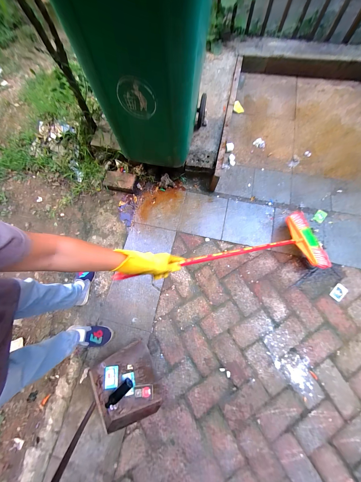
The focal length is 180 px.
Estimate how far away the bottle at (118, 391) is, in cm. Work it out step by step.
Endpoints: (131, 380), (105, 407)
Physical size ≈ 16.8 cm
Size in the image = √((131 - 105)² + (407 - 380)²) = 37 px
Depth = focal length × physical size / size in the image = 180 × 16.8 / 37 = 81.7 cm
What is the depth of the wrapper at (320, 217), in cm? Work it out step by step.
Endpoints: (323, 210), (316, 222)
Physical size ≈ 8.6 cm
Size in the image = √((323 - 316)² + (222 - 210)²) = 14 px
Depth = focal length × physical size / size in the image = 180 × 8.6 / 14 = 110.6 cm
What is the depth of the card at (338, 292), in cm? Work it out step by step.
Endpoints: (344, 286), (333, 299)
Physical size ≈ 9.4 cm
Size in the image = √((344 - 333)² + (299 - 286)²) = 17 px
Depth = focal length × physical size / size in the image = 180 × 9.4 / 17 = 99.5 cm
